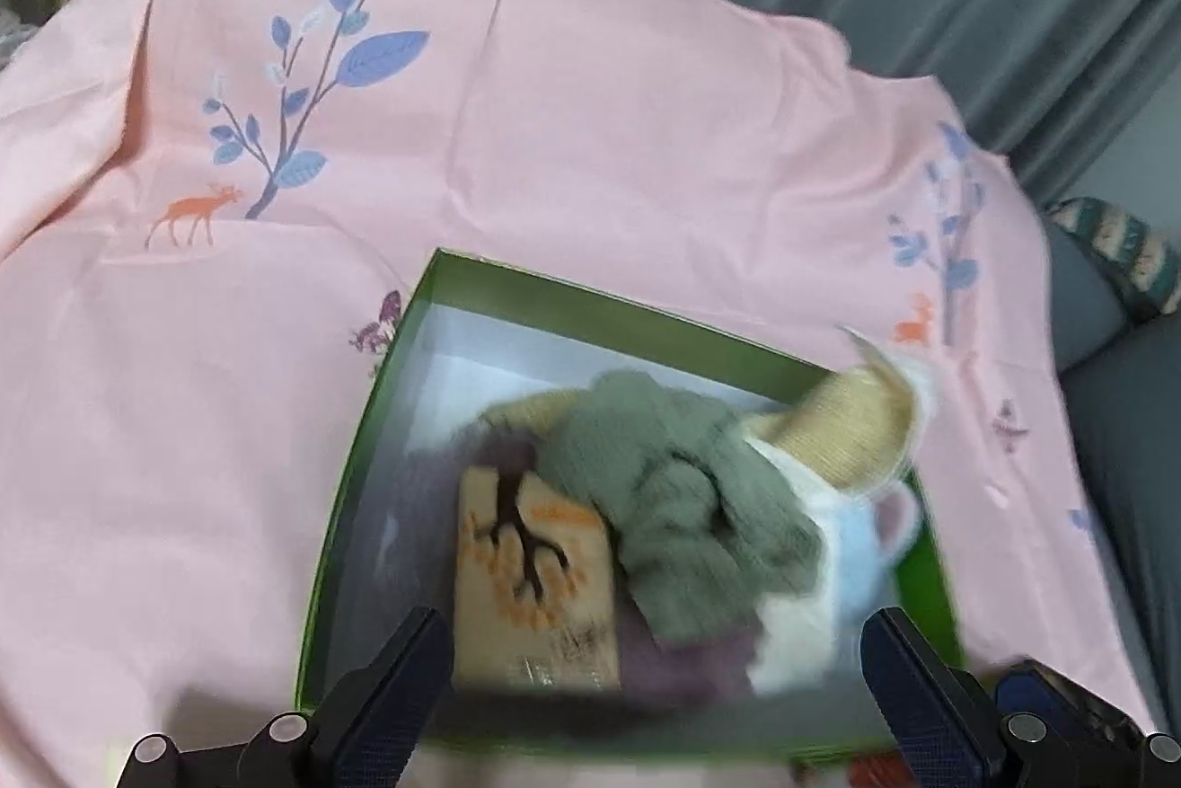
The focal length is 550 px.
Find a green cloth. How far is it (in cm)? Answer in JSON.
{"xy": [691, 492], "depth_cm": 17.4}
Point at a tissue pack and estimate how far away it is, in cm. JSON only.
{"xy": [535, 590], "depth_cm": 16.7}
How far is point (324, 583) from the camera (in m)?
0.140
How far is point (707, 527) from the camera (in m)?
0.171
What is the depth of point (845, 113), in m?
0.404
